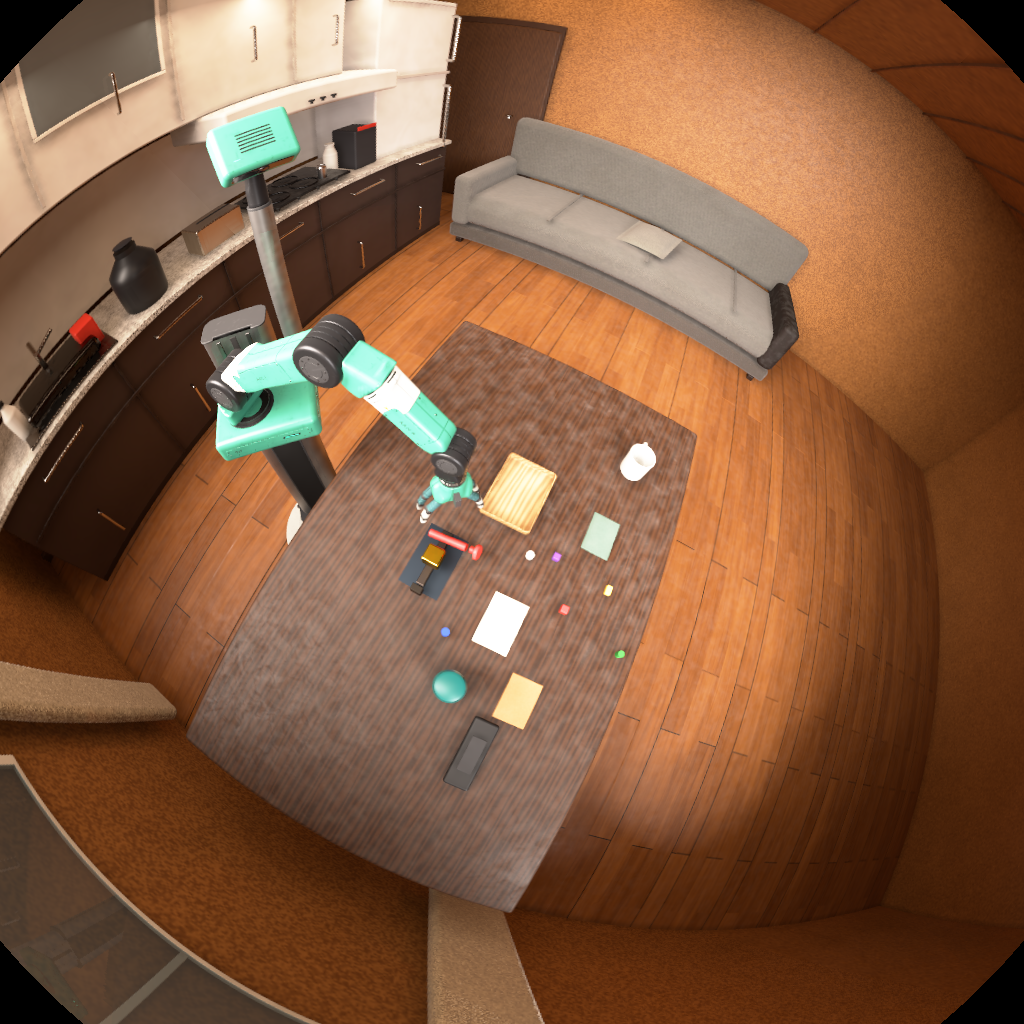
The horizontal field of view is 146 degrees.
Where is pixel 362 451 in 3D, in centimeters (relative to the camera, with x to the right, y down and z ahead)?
(-46.2, -18.7, 117.7)

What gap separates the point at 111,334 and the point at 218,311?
2.003 ft

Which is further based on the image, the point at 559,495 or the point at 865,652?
the point at 865,652

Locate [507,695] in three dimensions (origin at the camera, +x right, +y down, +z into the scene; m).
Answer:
(-0.012, 0.475, 0.968)

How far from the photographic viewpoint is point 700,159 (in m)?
2.230

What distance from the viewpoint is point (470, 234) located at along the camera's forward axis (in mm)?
2868

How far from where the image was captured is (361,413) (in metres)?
2.127

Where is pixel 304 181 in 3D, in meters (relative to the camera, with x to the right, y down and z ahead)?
(-1.267, -2.018, 1.635)

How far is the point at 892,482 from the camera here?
293.4cm

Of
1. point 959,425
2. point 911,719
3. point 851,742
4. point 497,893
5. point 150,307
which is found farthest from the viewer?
point 959,425

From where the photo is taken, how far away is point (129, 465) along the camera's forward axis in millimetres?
1410

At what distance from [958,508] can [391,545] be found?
18.465ft

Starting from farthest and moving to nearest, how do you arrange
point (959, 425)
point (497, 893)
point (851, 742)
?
point (959, 425) > point (851, 742) > point (497, 893)

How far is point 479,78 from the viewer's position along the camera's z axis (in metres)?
2.133

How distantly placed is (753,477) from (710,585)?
94.8 centimetres

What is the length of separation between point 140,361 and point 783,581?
12.541ft

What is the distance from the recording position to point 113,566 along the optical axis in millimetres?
1469

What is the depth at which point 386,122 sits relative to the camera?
173.7 cm

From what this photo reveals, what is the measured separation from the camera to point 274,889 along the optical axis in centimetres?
69.1

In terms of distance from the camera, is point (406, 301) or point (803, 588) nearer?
point (803, 588)

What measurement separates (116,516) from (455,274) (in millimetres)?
2867

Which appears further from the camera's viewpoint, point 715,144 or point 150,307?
point 715,144

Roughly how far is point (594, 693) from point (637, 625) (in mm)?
238
